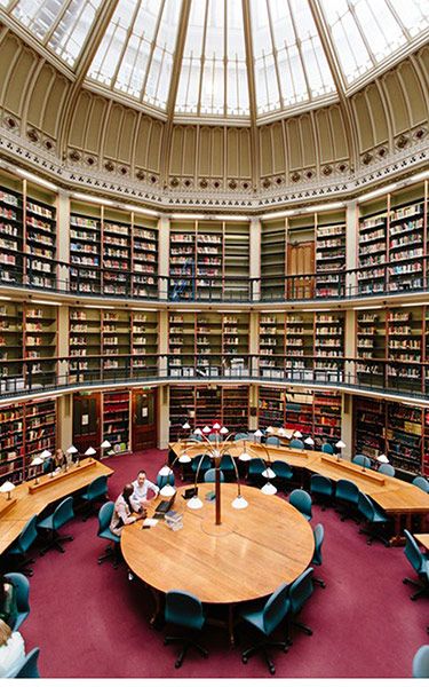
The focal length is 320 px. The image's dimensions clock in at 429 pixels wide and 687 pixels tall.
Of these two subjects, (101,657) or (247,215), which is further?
(247,215)

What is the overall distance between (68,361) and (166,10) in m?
8.86

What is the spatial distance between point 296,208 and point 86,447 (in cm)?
901

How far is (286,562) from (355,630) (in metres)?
0.99

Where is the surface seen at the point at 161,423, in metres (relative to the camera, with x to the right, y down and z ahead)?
(-1.59, 2.41, 9.81)

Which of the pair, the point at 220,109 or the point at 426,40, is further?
the point at 220,109

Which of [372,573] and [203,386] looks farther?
[203,386]

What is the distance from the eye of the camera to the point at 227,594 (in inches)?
129

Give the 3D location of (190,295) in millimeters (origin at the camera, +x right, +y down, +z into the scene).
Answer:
(-733, -1448, 9875)

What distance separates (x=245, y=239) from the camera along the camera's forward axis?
10266mm

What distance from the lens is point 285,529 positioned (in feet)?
14.4

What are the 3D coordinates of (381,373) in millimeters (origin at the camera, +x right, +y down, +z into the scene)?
(4260, 773, 8258)

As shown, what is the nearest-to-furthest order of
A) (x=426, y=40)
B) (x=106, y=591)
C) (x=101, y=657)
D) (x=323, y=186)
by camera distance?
(x=101, y=657), (x=106, y=591), (x=426, y=40), (x=323, y=186)

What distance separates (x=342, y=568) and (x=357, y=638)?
3.84 ft

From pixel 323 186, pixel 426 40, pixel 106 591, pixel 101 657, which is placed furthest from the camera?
pixel 323 186

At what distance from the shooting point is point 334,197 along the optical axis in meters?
9.04

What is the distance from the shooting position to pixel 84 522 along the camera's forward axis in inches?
230

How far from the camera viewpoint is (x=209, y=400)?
32.5 feet

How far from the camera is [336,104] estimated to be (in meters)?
8.74

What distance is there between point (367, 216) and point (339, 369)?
4.16 meters

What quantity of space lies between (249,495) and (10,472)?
5.35 metres

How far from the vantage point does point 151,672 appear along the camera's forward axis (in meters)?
3.12

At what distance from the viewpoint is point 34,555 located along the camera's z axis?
16.2 ft
